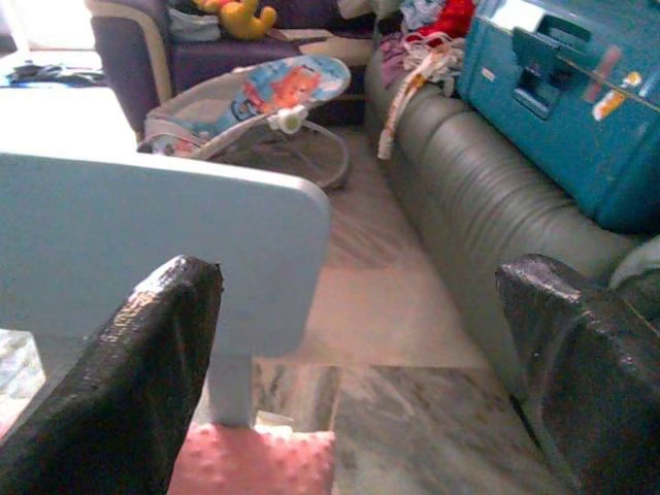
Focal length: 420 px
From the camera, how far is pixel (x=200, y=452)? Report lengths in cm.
42.0cm
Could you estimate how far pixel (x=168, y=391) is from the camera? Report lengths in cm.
7.1cm
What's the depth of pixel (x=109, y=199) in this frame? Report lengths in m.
0.330m
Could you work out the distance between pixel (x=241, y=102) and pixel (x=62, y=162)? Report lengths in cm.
112.9cm
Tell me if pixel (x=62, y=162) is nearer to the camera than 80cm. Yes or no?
yes
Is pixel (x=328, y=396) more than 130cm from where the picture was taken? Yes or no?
no
